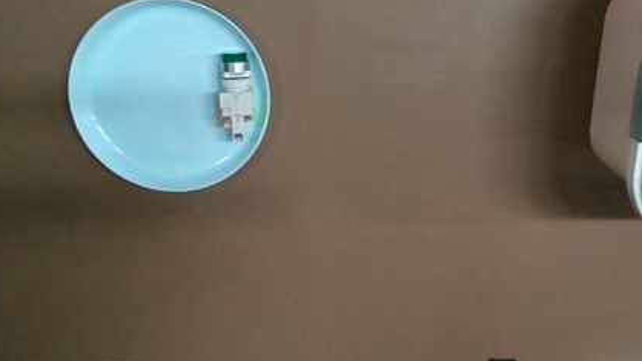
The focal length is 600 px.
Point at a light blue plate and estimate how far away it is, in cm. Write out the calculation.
Position in the image: (143, 86)
Edges: (68, 94), (269, 94)
Span in the image = 269 - 68 = 201 px
Actual span: about 18.6 cm
Distance = focal length * actual span / span in the image = 600 * 18.6 / 201 = 55.5 cm
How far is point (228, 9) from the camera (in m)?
0.557
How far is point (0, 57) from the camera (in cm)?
55.0
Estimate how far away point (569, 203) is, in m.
0.642
